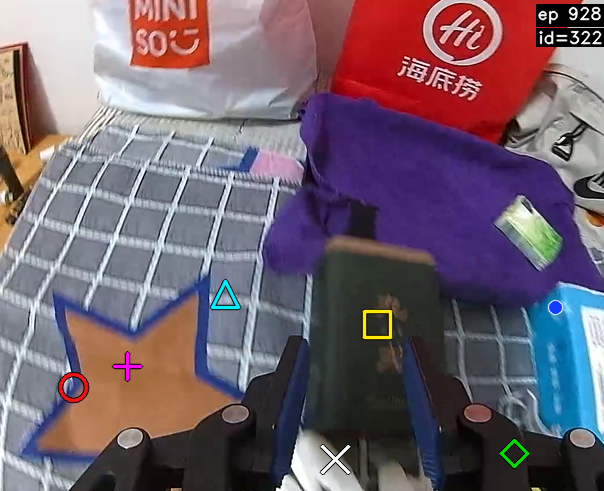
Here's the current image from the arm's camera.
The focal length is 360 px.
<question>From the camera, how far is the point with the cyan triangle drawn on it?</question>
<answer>Around 0.256 m.</answer>
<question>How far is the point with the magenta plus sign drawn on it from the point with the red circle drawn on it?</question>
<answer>Around 0.046 m.</answer>
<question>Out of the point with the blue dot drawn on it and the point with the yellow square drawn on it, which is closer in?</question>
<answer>The point with the yellow square drawn on it.</answer>
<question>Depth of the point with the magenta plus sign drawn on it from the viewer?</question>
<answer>Around 0.213 m.</answer>
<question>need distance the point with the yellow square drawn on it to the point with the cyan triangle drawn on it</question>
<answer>Around 0.116 m.</answer>
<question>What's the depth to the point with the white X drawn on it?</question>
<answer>Around 0.172 m.</answer>
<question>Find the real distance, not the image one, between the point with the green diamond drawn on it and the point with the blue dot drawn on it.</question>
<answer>Around 0.266 m.</answer>
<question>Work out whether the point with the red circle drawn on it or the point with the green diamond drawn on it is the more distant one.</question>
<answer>The point with the red circle drawn on it.</answer>
